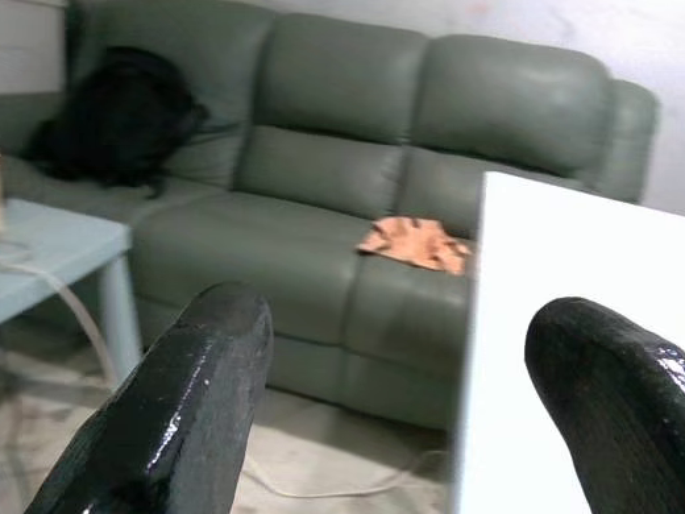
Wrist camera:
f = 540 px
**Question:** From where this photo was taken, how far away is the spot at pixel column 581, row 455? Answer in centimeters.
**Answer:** That's 8.2 centimeters.

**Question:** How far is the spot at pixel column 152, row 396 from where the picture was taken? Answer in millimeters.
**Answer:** Close to 65 millimeters.

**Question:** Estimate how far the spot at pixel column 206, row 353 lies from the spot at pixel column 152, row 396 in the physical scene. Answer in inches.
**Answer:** It's about 0.4 inches.

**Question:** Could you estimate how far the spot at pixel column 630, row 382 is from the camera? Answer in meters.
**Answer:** I'd say 0.070 meters.

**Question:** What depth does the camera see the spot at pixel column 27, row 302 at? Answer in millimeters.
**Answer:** Estimated at 921 millimeters.

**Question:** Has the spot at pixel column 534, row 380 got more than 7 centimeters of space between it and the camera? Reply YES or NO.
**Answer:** YES

